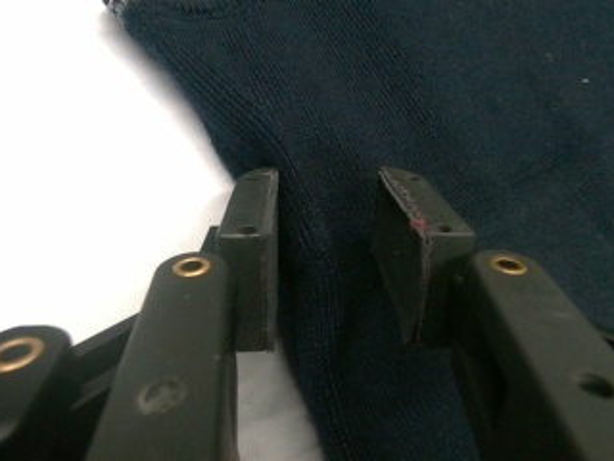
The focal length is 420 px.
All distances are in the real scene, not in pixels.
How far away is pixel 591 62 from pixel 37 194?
200 mm

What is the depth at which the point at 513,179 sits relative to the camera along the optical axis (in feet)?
0.44

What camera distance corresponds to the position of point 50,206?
0.11 metres

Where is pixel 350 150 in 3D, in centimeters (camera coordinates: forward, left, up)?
(12.2, -1.3, 2.3)

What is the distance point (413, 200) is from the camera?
0.299 ft

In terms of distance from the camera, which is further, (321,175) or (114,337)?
(321,175)

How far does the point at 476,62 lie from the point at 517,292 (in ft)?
0.36

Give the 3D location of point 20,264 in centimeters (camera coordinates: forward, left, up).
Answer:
(10.5, 7.3, -0.9)

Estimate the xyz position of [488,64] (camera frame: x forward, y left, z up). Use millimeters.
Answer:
(150, -66, 60)

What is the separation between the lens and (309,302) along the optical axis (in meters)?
0.11

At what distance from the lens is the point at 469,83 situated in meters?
0.14

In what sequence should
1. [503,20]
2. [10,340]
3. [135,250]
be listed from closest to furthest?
[10,340]
[135,250]
[503,20]

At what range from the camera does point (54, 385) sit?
2.21 inches

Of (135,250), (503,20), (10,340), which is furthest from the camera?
(503,20)

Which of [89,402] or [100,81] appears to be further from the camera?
[100,81]

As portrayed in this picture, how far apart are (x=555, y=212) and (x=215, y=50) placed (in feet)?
0.39

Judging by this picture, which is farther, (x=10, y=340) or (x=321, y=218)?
(x=321, y=218)

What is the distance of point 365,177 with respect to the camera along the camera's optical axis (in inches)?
4.80

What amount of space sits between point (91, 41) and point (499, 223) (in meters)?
0.14

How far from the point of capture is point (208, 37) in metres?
0.12

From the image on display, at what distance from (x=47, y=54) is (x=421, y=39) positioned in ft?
0.39

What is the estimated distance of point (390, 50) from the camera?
13.8cm
